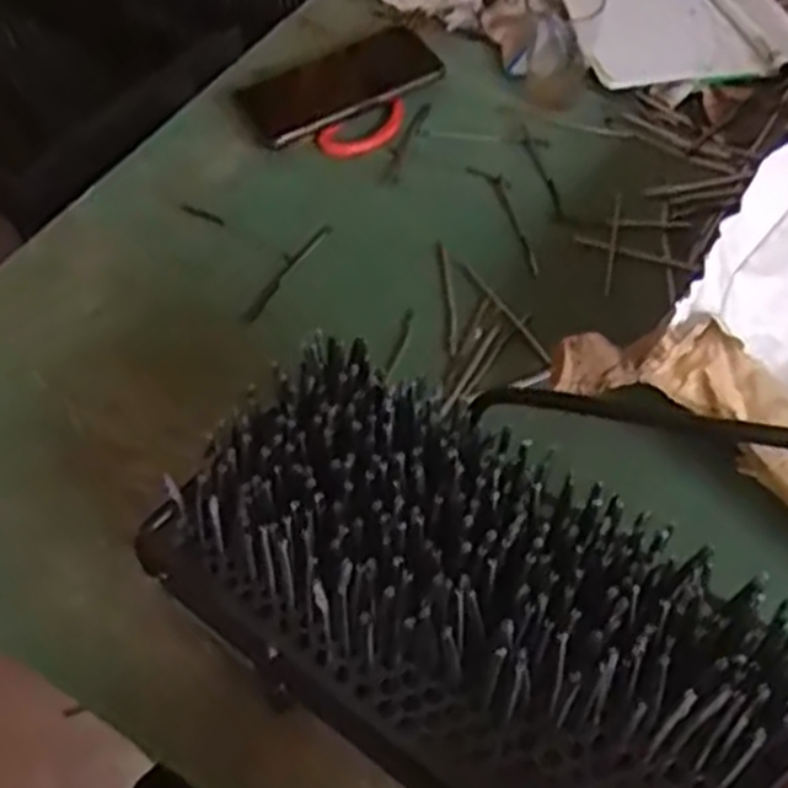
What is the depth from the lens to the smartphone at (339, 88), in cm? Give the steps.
Edge pixels: (245, 124), (430, 50)
Actual size across the line of sight ~ 15.8 cm
Size in pixels = sqrt((430 - 245)**2 + (124 - 50)**2) = 199 px
Focal length ~ 920 px
Distance from the camera = focal length * actual size / size in pixels = 920 * 15.8 / 199 = 73.0 cm
